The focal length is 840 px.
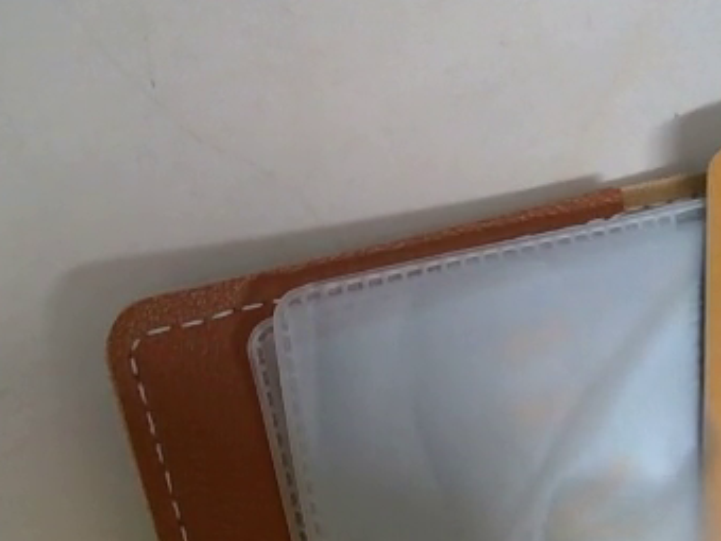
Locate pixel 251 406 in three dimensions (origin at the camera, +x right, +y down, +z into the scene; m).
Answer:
(-0.011, 0.013, 0.082)

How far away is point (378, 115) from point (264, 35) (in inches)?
0.56

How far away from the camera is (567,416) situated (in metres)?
0.091

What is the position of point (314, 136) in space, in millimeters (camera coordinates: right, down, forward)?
(-5, -14, 89)

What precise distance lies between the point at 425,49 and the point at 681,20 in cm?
3.0

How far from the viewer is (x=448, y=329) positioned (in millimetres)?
87

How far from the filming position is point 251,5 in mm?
87

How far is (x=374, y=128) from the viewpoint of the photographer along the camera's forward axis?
0.297 ft

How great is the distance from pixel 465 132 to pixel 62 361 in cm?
4.9

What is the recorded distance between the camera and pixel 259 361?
8.2cm

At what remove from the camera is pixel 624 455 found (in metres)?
0.093

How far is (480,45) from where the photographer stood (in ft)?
0.304

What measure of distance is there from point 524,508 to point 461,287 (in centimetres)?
2.6

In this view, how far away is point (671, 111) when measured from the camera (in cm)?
9.8

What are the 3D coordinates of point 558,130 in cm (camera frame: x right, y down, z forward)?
(2.2, -1.5, 9.5)

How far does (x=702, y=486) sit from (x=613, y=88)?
0.047m

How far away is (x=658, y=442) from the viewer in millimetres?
94

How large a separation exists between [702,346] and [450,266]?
3.2 centimetres
